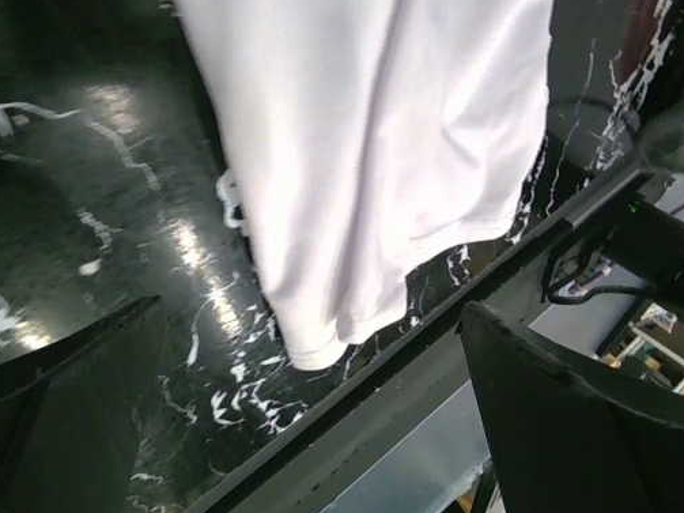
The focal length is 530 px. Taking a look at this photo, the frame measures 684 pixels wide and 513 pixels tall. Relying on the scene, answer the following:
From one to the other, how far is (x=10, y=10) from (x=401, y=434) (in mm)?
444

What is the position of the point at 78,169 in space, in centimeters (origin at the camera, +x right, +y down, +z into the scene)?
(-7.7, -2.5, 15.0)

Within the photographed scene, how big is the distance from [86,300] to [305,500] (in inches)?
11.83

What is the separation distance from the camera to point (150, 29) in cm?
14.1

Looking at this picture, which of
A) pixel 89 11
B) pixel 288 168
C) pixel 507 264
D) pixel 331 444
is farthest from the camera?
pixel 507 264

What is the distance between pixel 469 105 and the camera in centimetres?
25.0

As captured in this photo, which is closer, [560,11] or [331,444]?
[560,11]

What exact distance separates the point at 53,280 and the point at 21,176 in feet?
0.13

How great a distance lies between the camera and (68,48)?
130 mm

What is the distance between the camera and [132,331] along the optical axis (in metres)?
0.12

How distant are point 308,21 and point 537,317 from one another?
46.2cm

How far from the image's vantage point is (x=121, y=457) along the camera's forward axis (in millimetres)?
116

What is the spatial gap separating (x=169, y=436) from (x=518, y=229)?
0.28 metres

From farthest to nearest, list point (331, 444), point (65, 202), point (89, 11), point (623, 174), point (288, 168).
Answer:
point (623, 174) → point (331, 444) → point (288, 168) → point (65, 202) → point (89, 11)

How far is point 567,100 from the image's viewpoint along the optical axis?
1.070ft

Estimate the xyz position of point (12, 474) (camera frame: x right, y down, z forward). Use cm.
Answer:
(-4.8, 3.1, 7.5)

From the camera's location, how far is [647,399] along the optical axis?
83 millimetres

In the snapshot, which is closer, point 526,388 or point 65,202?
point 526,388

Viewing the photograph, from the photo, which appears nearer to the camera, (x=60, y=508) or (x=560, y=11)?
(x=60, y=508)

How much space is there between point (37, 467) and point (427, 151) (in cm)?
19.4

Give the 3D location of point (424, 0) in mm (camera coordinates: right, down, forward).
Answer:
(28, -86, 175)

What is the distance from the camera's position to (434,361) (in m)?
0.43

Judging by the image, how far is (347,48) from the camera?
17.7 cm
